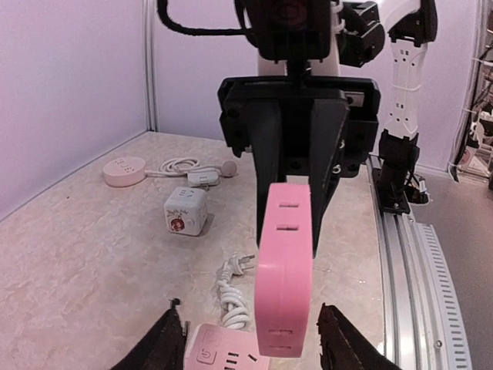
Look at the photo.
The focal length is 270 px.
Query: If this photo were mirrored top-to-bottom, would the white cube socket at (186, 208) appear on the right or left of the pink plug at (283, 284)?
Result: left
Query: Sweeping the pink plug at (283, 284) away from the white cube socket at (186, 208) means moving it which way in the image, left or right?
Result: right
Query: Suppose scene points in front of the lens get negative z values. Which object's z is the minimum of the two, the white corded plug at (236, 319) or the pink plug at (283, 284)?
Result: the white corded plug
